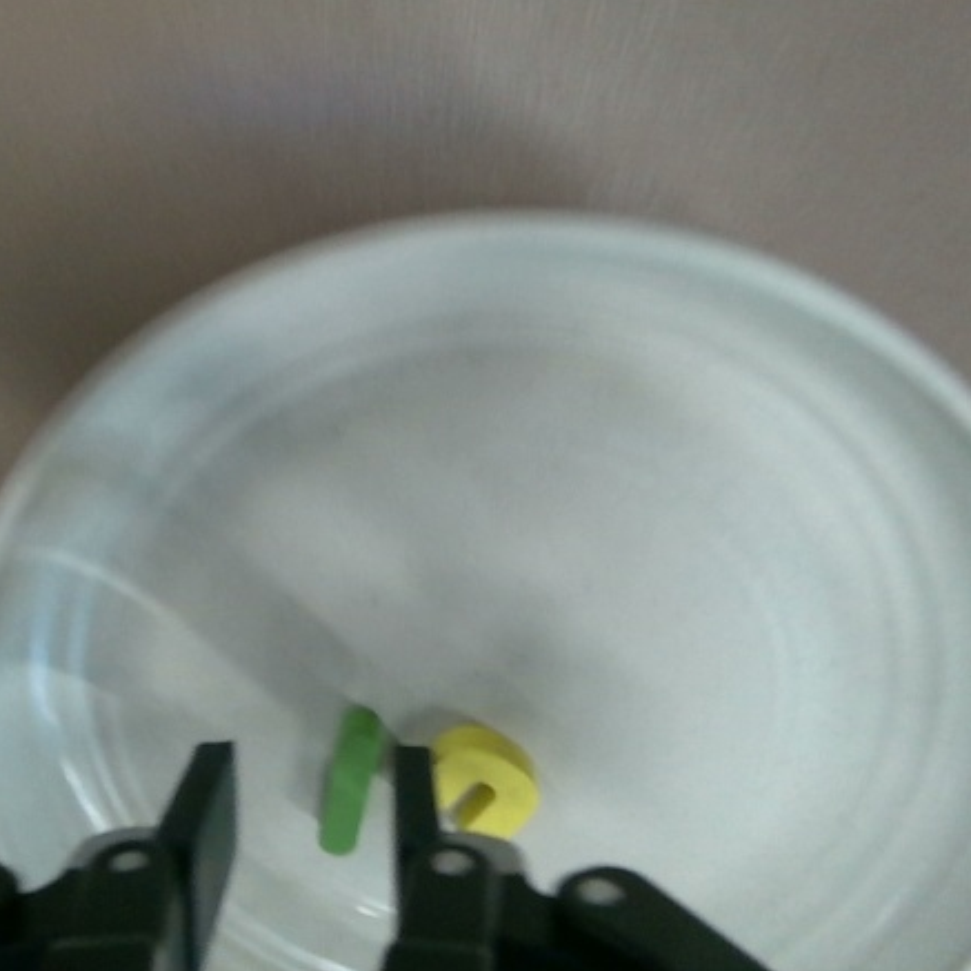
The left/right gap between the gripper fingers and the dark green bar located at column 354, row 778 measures 7 mm to the right.
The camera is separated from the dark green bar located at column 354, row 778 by 173 mm.
